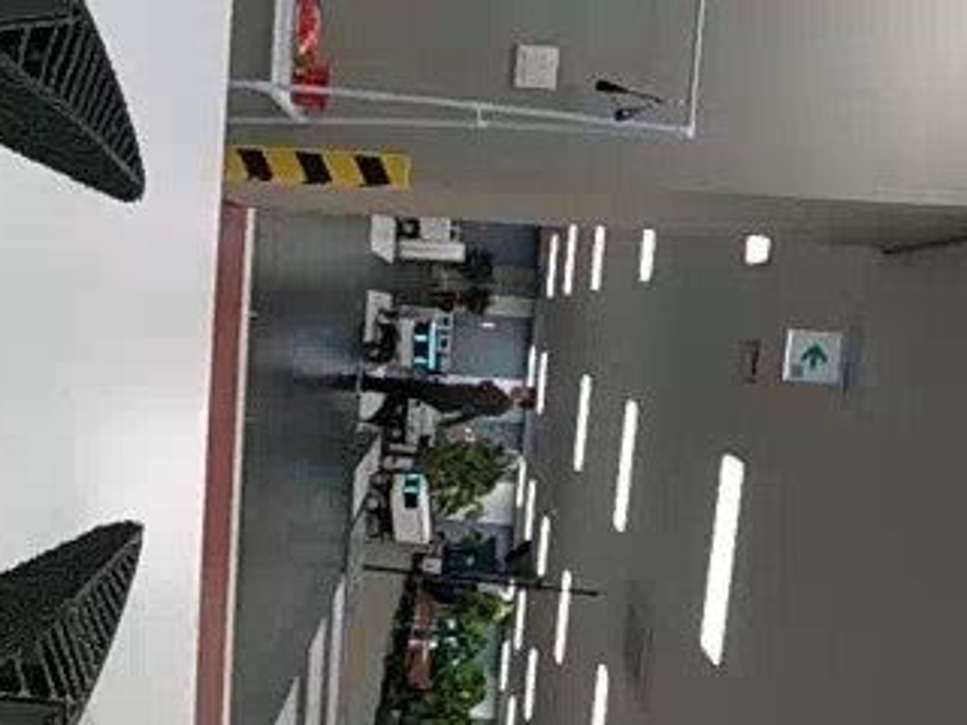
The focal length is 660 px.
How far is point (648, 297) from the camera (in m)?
6.192
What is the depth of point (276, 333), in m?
3.657
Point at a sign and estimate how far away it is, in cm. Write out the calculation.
Pixel: (814, 345)
Endpoints: (787, 357), (841, 357)
Apparent size = 841 - 787 = 54 px
Actual size ≈ 22.4 cm
Depth = focal length × actual size / apparent size = 660 × 22.4 / 54 = 273.8 cm
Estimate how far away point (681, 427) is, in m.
4.949
